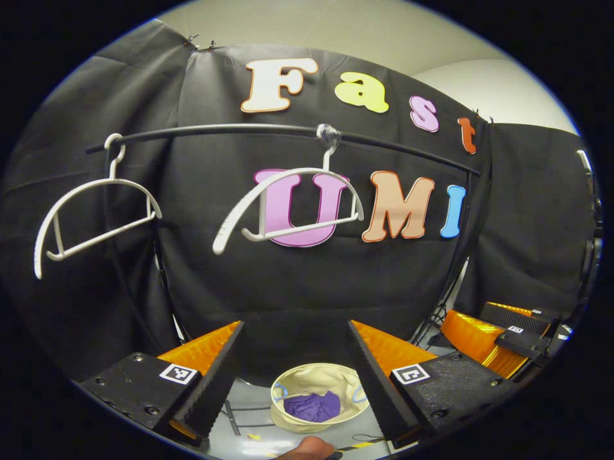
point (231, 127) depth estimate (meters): 0.248
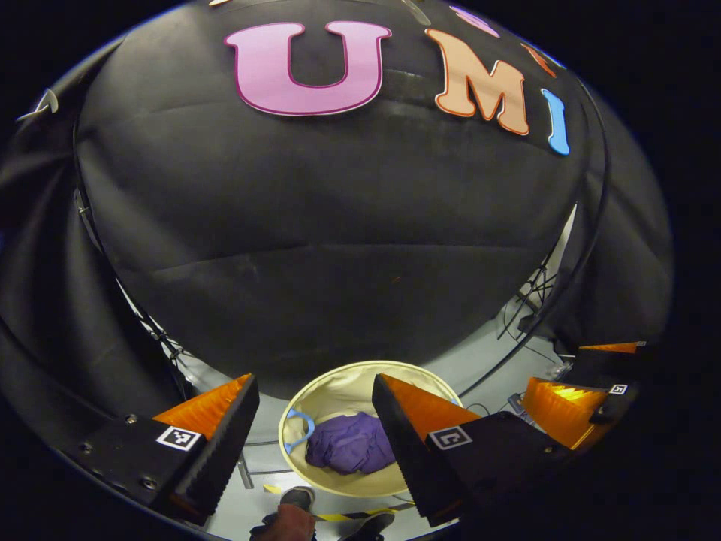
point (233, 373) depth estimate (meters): 0.587
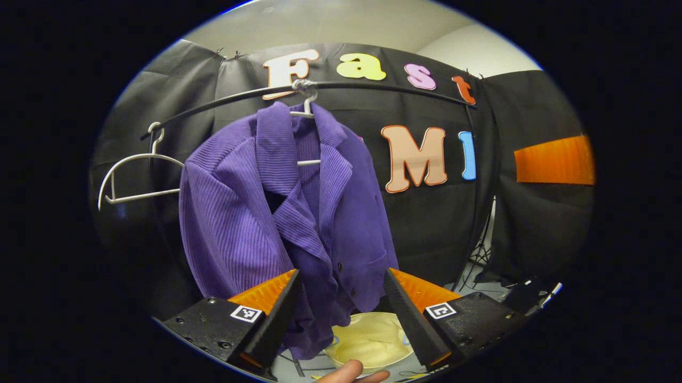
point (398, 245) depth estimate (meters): 0.660
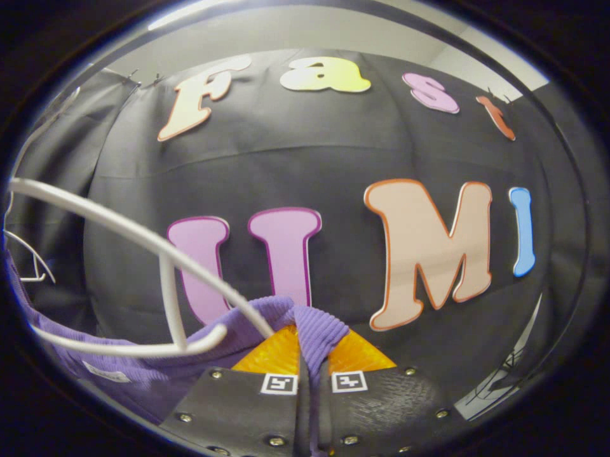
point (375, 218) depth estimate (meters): 0.331
